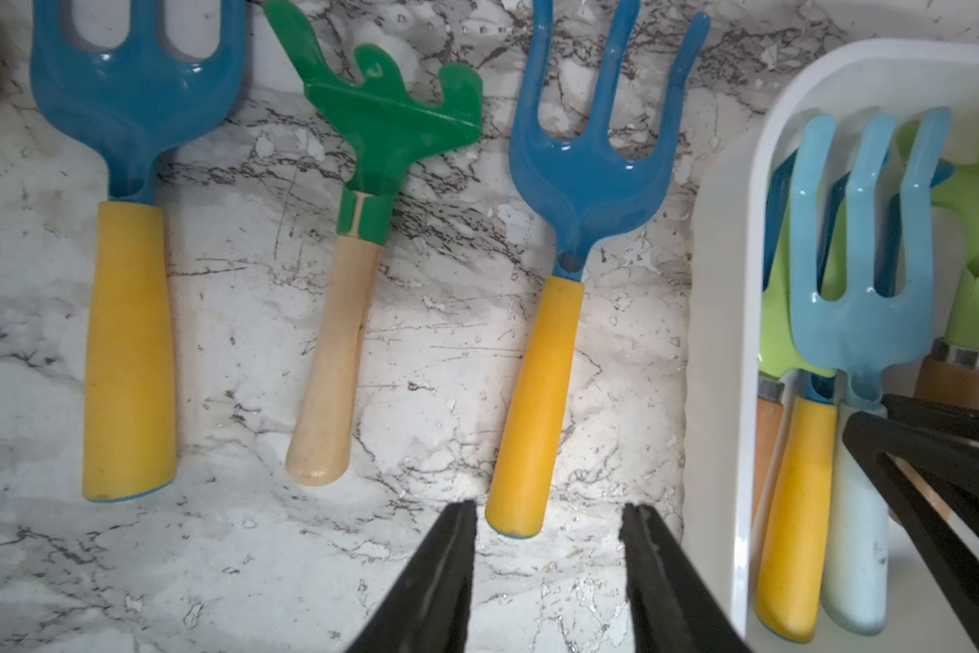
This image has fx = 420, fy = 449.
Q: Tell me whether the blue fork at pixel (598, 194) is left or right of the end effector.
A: right
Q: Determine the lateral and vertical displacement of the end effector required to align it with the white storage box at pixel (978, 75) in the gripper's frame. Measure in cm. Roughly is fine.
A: right 15 centimetres and up 8 centimetres
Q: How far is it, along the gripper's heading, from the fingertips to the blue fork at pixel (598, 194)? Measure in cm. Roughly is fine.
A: 12 centimetres
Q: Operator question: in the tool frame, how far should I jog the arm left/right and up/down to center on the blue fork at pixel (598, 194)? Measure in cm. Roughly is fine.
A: right 2 centimetres and up 4 centimetres
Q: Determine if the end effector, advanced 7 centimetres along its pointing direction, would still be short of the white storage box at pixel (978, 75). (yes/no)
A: yes
